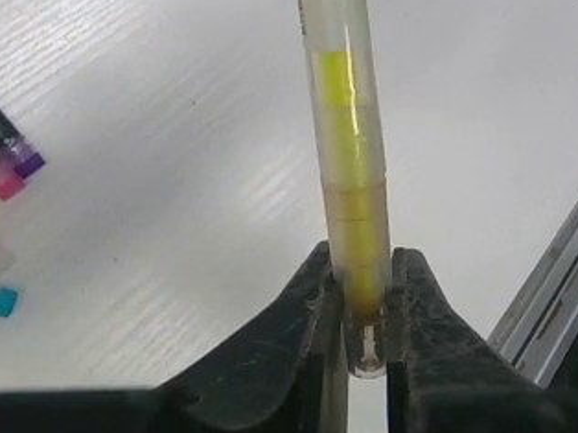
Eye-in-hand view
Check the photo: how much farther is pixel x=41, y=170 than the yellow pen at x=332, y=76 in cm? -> 15.9 cm
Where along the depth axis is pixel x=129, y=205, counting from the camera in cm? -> 27.5 cm
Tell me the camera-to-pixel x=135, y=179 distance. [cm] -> 27.7 cm
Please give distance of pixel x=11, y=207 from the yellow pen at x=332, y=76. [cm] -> 18.2 cm
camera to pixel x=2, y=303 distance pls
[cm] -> 24.7 cm
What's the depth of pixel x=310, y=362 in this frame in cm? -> 8.7 cm
